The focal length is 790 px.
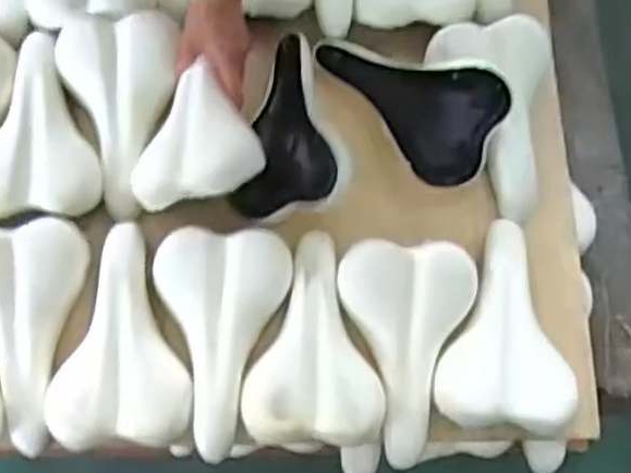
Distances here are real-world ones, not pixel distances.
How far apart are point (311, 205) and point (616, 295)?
472 millimetres

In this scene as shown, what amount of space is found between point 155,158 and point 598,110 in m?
0.677

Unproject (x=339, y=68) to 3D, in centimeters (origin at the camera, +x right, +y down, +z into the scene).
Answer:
(3.2, -22.7, 106.5)

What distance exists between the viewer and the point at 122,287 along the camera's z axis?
90.7cm

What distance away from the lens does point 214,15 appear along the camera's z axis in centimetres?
95.8

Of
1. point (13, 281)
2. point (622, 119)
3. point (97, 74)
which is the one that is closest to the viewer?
point (13, 281)

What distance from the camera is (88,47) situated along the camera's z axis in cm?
101.8

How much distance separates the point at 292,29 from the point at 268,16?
0.039 m

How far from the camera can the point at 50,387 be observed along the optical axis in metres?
0.883

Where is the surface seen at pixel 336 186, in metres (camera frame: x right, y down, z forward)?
(0.025, -0.060, 0.958)

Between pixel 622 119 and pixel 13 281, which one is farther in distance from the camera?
pixel 622 119

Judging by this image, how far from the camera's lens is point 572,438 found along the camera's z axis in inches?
39.10

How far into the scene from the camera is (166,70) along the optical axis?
101.1 cm

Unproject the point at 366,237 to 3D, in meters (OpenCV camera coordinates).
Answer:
(0.065, 0.001, 1.000)

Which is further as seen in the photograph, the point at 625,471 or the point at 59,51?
the point at 625,471

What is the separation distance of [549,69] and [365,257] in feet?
1.272

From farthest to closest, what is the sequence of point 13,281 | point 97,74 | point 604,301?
point 604,301 > point 97,74 > point 13,281

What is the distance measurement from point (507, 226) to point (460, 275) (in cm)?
10.5

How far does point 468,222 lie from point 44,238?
52.9 centimetres

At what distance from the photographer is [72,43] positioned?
1.024 metres

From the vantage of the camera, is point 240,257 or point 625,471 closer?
point 240,257

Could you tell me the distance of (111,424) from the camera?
2.787 feet

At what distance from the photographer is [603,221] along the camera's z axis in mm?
1143
